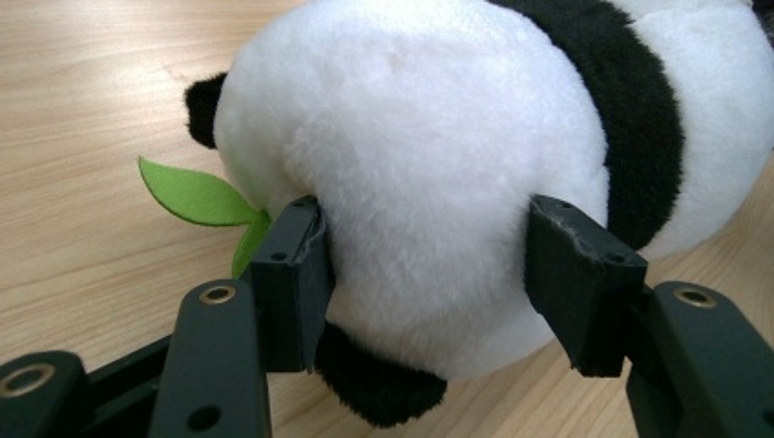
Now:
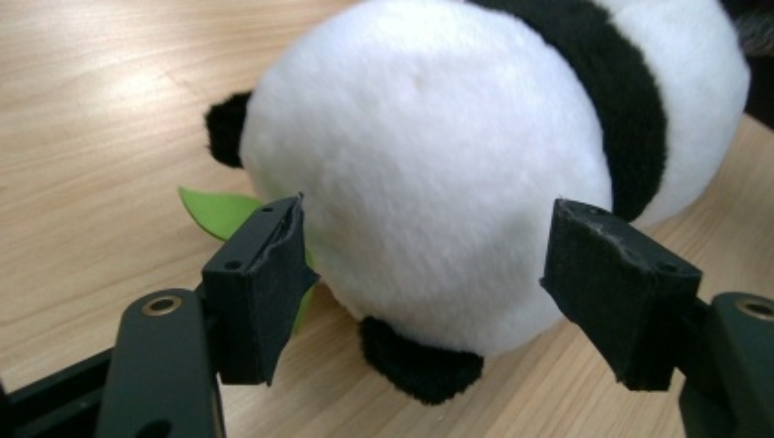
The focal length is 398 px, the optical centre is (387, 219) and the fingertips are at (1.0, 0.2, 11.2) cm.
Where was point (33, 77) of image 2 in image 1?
[28, 62]
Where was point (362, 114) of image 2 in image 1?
[324, 90]
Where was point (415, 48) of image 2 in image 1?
[396, 27]
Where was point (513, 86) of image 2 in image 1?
[503, 79]
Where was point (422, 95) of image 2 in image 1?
[394, 77]
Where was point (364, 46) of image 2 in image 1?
[342, 21]
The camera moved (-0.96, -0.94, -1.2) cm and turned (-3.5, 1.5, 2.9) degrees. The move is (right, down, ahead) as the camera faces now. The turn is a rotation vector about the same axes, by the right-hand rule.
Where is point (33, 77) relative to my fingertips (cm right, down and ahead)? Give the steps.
Match in image 1: (28, 62)
Lens distortion: small
Without the rotation = (28, 62) rotated by (3.5, -1.5, -2.9) degrees = (-10, 49)
Shift in x = -10 - 33 = -43 px
Pixels from centre = -10 - 387 = -397 px
Depth = (focal length * move right - pixels from centre * move ahead) / shift = (398 * (-0.96) - (-397) * (-1.2)) / (-43) = (-382.08 - 476.4) / (-43) = -858.48 / (-43) = 20.0 cm
Right of the camera ~ -18.0 cm
Down from the camera ~ -7.2 cm
Offset = (right, down, depth) - fingertips = (-18.0, -7.2, 20.0) - (1.0, 0.2, 11.2) = (-19.0, -7.4, 8.8) cm
Would the fingertips close on that exact spot? no
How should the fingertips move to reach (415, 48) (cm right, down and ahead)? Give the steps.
Match in image 1: (396, 27)
Lens distortion: small
Without the rotation = (396, 27) rotated by (3.5, -1.5, -2.9) degrees = (375, -4)
Shift in y = -4 - 48 = -52 px
Pixels from centre = -4 - 219 = -223 px
Depth = (focal length * move down - pixels from centre * move ahead) / shift = (398 * (-0.94) - (-223) * (-1.2)) / (-52) = (-374.12 - 267.6) / (-52) = -641.72 / (-52) = 12.3 cm
Right of the camera = (x - centre x) * depth / focal length = (415 - 387) * 12.3 / 398 = 0.9 cm
Down from the camera = (y - centre y) * depth / focal length = (48 - 219) * 12.3 / 398 = -5.3 cm
Offset = (right, down, depth) - fingertips = (0.9, -5.3, 12.3) - (1.0, 0.2, 11.2) = (-0.1, -5.5, 1.1) cm
Would the fingertips close on that exact spot? no
